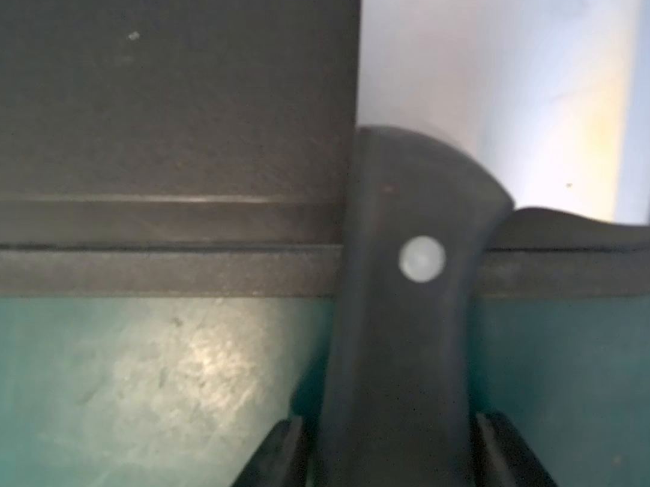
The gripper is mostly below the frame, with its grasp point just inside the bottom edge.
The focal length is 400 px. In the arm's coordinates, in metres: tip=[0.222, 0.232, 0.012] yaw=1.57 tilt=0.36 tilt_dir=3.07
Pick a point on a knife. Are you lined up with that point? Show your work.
Knife: at (403, 312)
Going straight down, the gripper lands at: (397, 462)
Offset right in the picture ≈ -0.001 m
Offset up in the picture ≈ 0.038 m
Picture right, in the arm's axes = (cos(yaw), sin(yaw)) = (cos(1.57), sin(1.57)) = (0.001, 1.000)
Picture up, in the arm's axes = (-sin(yaw), cos(yaw)) = (-1.000, 0.001)
Move = offset right × picture right + offset up × picture up = -0.001 × (0.001, 1.000) + 0.038 × (-1.000, 0.001) = (-0.038, -0.001) m
New position = tip + move = (0.222, 0.232) + (-0.038, -0.001) = (0.184, 0.231) m
Distance to move = √((-0.038)² + (-0.001)²) = 0.038 m
Lined up (within 0.02 m)? 0.038 ≥ 0.02, so no
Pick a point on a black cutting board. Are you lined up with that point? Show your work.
Black cutting board: at (53, 63)
Going straight down, the gripper lands at: (397, 462)
Offset right in the picture ≈ -0.073 m
Offset up in the picture ≈ 0.084 m
Picture right, in the arm's axes = (cos(yaw), sin(yaw)) = (cos(1.57), sin(1.57)) = (0.001, 1.000)
Picture up, in the arm's axes = (-sin(yaw), cos(yaw)) = (-1.000, 0.001)
Move = offset right × picture right + offset up × picture up = -0.073 × (0.001, 1.000) + 0.084 × (-1.000, 0.001) = (-0.084, -0.073) m
New position = tip + move = (0.222, 0.232) + (-0.084, -0.073) = (0.138, 0.159) m
Distance to move = √((-0.084)² + (-0.073)²) = 0.111 m
Lined up (within 0.02 m)? 0.111 ≥ 0.02, so no
